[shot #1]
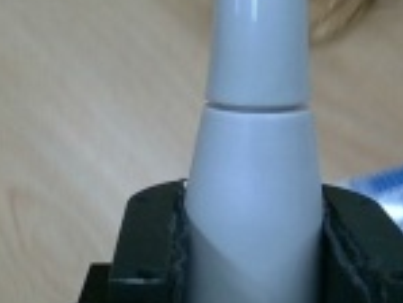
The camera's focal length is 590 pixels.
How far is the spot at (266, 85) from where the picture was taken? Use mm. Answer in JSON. {"answer_mm": 88}
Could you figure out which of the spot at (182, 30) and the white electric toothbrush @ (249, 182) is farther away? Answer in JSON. {"answer": "spot at (182, 30)"}
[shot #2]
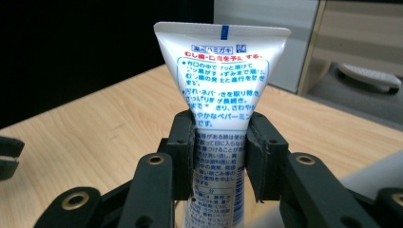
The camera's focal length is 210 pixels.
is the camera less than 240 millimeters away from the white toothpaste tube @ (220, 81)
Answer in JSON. {"answer": true}
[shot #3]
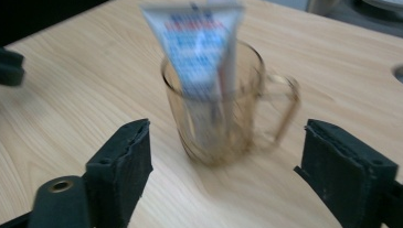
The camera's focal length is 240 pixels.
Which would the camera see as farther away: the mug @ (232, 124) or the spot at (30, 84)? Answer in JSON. {"answer": "spot at (30, 84)"}
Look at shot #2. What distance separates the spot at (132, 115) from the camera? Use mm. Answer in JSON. {"answer_mm": 367}
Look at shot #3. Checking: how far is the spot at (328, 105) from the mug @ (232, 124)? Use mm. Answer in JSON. {"answer_mm": 143}
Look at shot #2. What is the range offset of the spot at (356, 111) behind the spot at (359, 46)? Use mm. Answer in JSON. {"answer_mm": 258}
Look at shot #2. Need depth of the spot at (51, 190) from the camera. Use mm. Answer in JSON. {"answer_mm": 251}
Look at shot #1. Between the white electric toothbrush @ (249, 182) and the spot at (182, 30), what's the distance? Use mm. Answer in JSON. {"answer_mm": 197}
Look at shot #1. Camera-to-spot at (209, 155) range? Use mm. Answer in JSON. {"answer_mm": 90}
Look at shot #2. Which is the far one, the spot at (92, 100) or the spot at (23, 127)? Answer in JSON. {"answer": "spot at (92, 100)"}
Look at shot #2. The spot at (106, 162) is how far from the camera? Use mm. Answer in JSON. {"answer_mm": 282}
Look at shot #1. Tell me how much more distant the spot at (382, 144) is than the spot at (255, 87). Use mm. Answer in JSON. {"answer_mm": 151}
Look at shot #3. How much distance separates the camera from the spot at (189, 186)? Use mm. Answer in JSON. {"answer_mm": 226}
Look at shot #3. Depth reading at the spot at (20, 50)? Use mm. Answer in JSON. {"answer_mm": 414}
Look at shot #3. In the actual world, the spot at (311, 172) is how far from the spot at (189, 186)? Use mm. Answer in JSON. {"answer_mm": 151}
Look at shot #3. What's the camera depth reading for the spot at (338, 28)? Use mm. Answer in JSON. {"answer_mm": 390}
